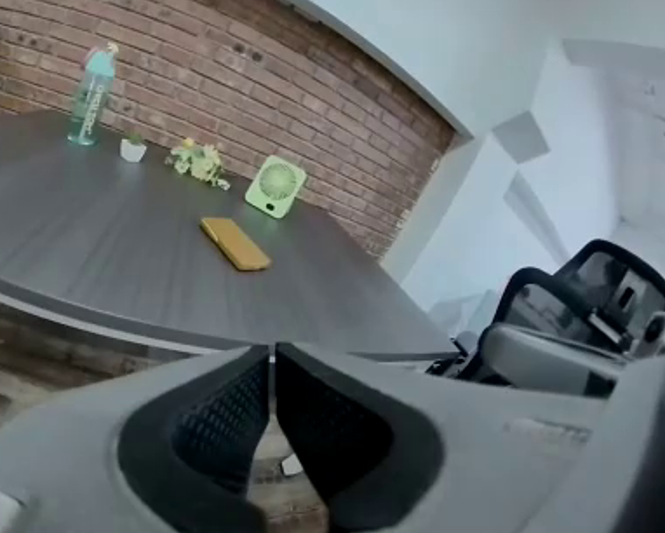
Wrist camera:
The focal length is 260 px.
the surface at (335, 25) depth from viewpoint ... 68.6 centimeters
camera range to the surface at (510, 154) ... 128.1 centimeters
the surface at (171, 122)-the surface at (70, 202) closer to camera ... the surface at (70, 202)
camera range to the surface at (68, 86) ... 46.5 centimeters
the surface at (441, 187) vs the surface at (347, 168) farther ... the surface at (441, 187)
